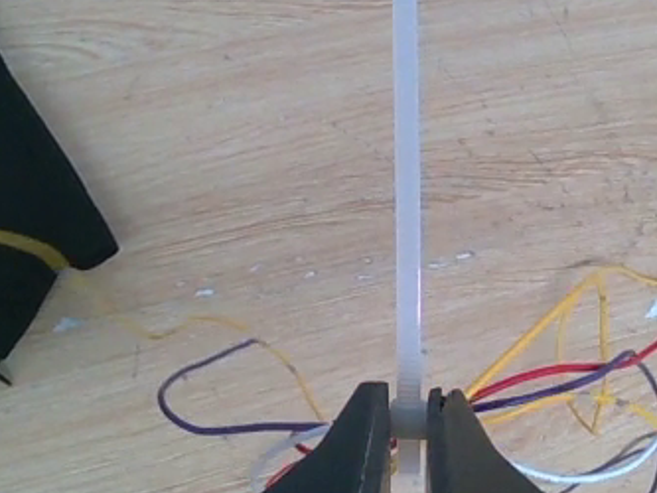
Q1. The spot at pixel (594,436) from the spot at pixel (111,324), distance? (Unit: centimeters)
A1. 24.2

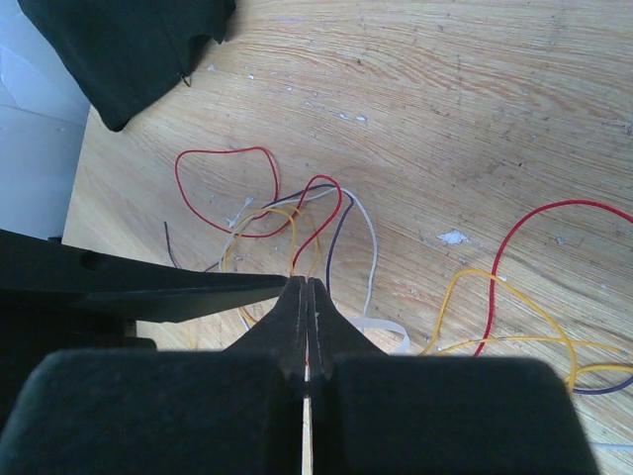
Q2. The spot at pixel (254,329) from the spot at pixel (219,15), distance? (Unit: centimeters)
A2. 34.3

